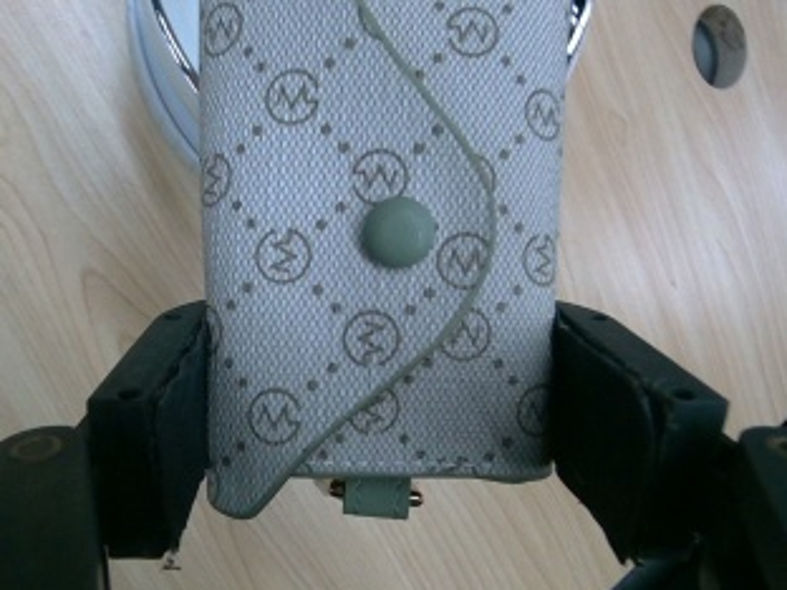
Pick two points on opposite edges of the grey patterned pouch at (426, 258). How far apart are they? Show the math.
Actual size ≈ 5.3 cm
Endpoints: (208, 258), (553, 258)
Apparent size = 553 − 208 = 345 px
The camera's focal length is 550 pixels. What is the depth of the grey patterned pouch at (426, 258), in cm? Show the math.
Depth = focal length × actual size ÷ apparent size = 550 × 5.3 ÷ 345 = 8.4 cm
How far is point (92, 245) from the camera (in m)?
0.208
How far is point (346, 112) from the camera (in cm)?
8.0
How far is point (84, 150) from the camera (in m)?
0.206
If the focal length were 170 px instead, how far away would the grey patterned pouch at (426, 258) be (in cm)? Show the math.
Depth = focal length × actual size ÷ apparent size = 170 × 5.3 ÷ 345 = 2.6 cm
